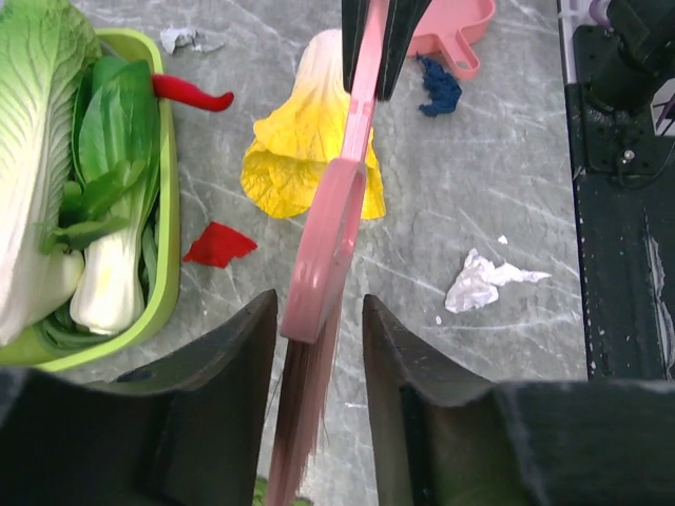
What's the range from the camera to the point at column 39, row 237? roughly 294 mm
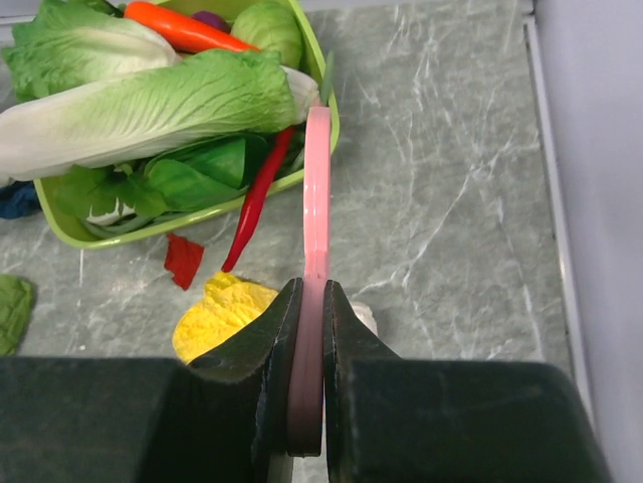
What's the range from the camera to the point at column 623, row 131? roughly 401 mm
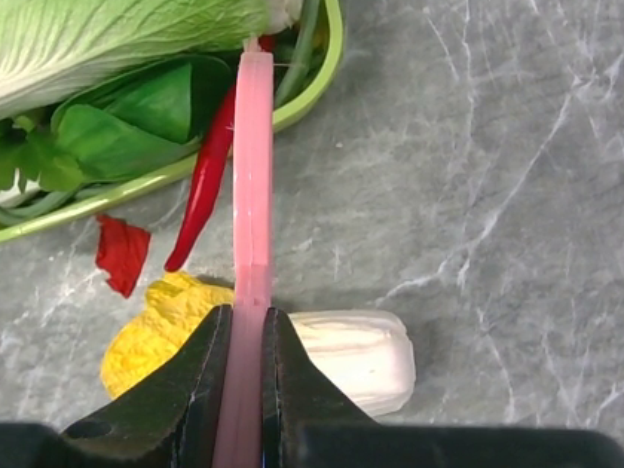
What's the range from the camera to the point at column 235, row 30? roughly 367 mm
